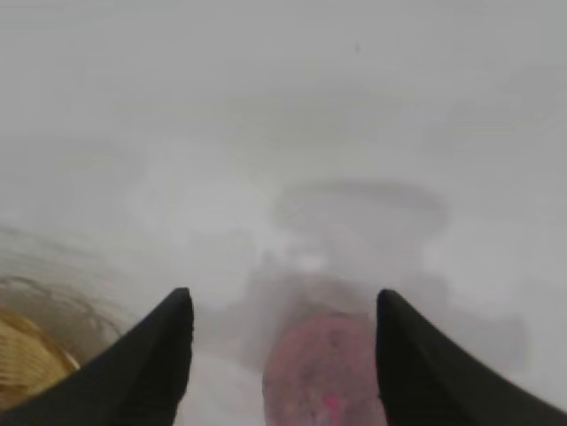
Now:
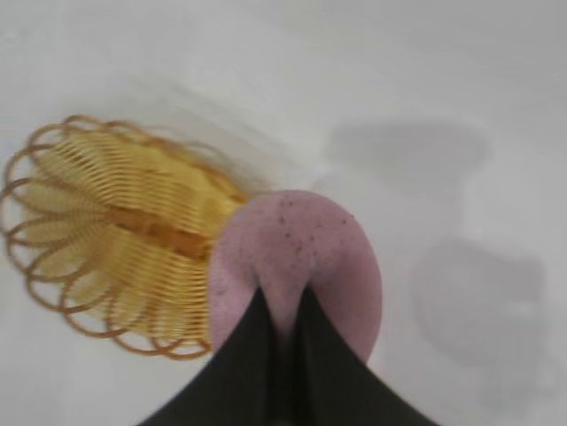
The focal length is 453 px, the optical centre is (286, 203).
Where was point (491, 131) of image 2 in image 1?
[316, 188]
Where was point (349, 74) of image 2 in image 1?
[166, 169]
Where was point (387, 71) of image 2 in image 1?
[202, 157]
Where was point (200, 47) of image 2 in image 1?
[9, 184]
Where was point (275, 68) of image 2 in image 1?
[91, 184]
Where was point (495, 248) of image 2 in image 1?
[358, 306]
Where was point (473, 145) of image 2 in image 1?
[304, 206]
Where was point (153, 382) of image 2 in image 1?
out of view
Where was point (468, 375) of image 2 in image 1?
out of view
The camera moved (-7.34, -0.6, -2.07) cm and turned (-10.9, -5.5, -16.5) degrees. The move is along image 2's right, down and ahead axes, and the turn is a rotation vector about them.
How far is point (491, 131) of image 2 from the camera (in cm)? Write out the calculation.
Same point in image 1: (316, 188)
Lens distortion: small
Without the rotation = (316, 188) rotated by (10.9, 5.5, 16.5) degrees = (377, 117)
Parallax in x = 377 - 491 = -114 px
Pixels from centre = 377 - 286 = 91 px
Depth = (focal length · move right - pixels from centre · move ahead) / parallax = (453 · (-7.34) - 91 · (-2.07)) / (-114) = (-3325.02 - (-188.37)) / (-114) = -3136.65 / (-114) = 27.5 cm
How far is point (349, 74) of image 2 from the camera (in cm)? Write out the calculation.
Same point in image 1: (166, 169)
Lens distortion: small
Without the rotation = (166, 169) rotated by (10.9, 5.5, 16.5) degrees = (235, 55)
Parallax in x = 235 - 349 = -114 px
Pixels from centre = 235 - 286 = -51 px
Depth = (focal length · move right - pixels from centre · move ahead) / parallax = (453 · (-7.34) - (-51) · (-2.07)) / (-114) = (-3325.02 - 105.57) / (-114) = -3430.59 / (-114) = 30.1 cm
